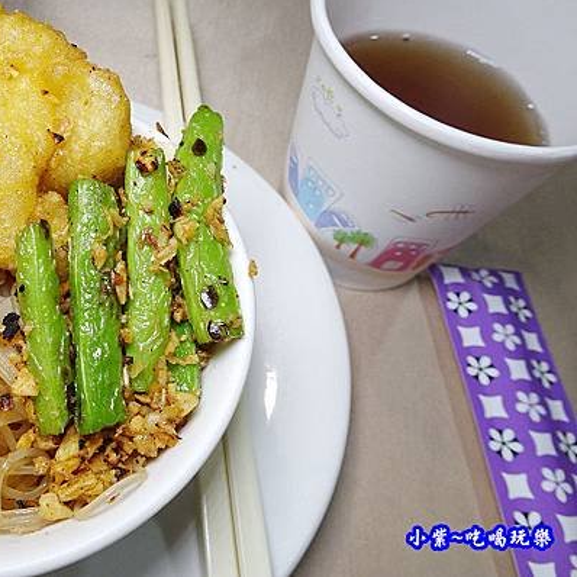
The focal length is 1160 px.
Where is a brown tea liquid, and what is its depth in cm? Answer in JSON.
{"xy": [450, 84], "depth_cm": 32.8}
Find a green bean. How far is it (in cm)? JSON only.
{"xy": [96, 303], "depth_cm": 25.5}
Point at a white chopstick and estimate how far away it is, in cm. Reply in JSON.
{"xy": [167, 61], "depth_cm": 33.5}
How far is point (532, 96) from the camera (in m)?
0.321
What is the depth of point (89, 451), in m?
0.257
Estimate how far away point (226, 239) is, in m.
0.273
